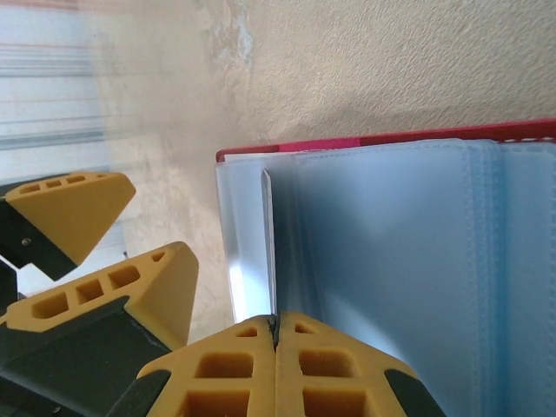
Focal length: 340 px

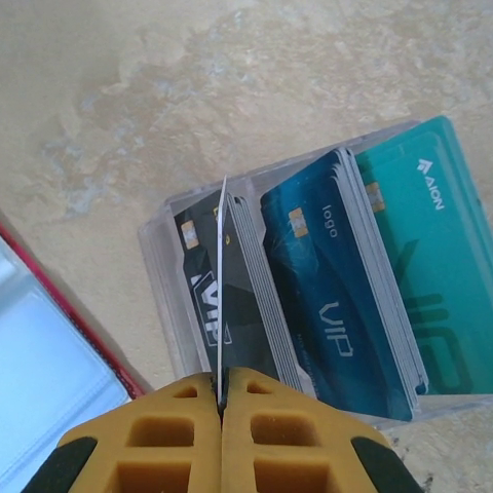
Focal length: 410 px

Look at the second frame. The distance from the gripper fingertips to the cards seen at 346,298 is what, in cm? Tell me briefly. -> From the end effector fingertips to the cards seen at 346,298 it is 6.4cm.
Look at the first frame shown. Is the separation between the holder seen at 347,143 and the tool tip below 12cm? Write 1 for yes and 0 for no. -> 1
